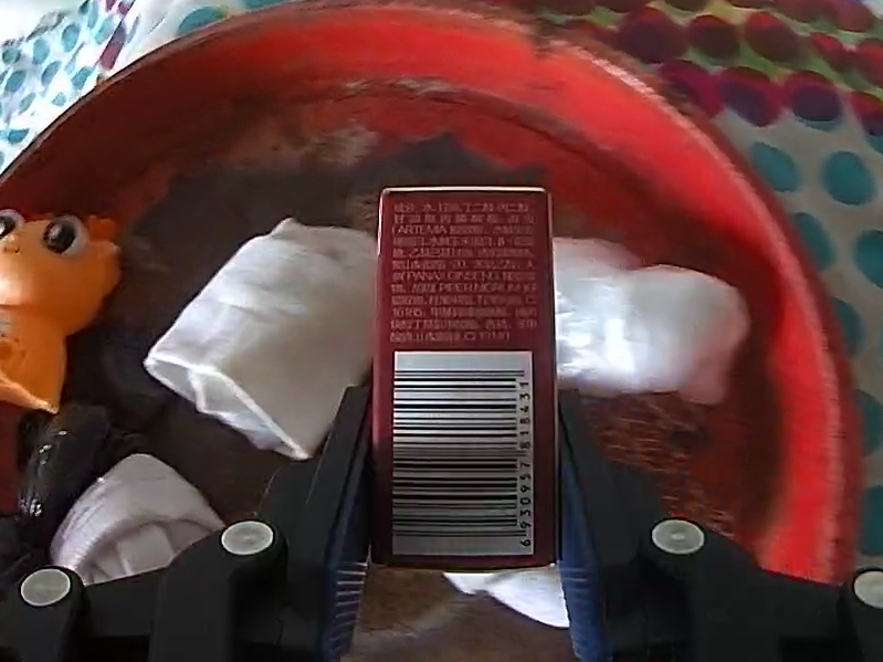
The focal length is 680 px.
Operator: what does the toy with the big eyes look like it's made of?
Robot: shiny plastic or rubber
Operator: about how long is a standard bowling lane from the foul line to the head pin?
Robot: it's about 18.3 meters, or 60 feet.
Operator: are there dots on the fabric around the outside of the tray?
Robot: yes, there are
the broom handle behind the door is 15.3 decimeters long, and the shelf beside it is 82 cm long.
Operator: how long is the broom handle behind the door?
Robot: the broom handle is 15.3 decimeters long.
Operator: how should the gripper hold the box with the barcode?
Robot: grip it gently on its two opposite sides so the box doesn't get crushed.
Operator: To pick up the dark red box located at (465,371), how wide is it across, in metres?
Robot: Roughly 0.027 m
